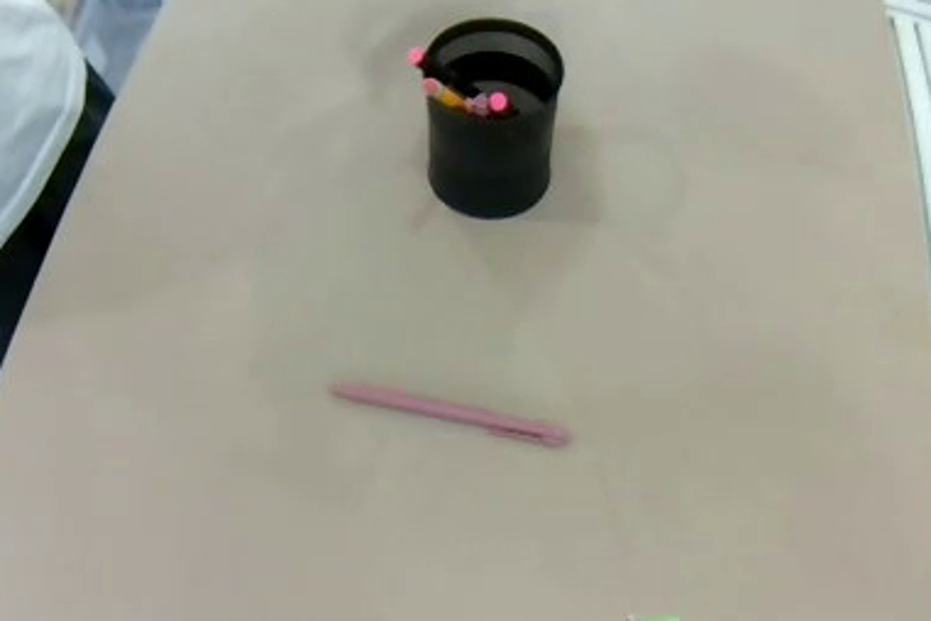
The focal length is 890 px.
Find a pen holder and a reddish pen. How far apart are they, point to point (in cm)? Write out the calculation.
Pen holder: at (489, 167), depth ≈ 51.3 cm
Reddish pen: at (357, 392), depth ≈ 52.3 cm
Difference across the image ≈ 15.6 cm
Depth difference = 52.3 - 51.3 = 1.0 cm
Distance = √(difference across the image² + depth difference²) = √(15.6² + 1.0²) = 15.6 cm
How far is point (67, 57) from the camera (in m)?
0.762
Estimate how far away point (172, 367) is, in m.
0.542
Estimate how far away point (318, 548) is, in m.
0.493
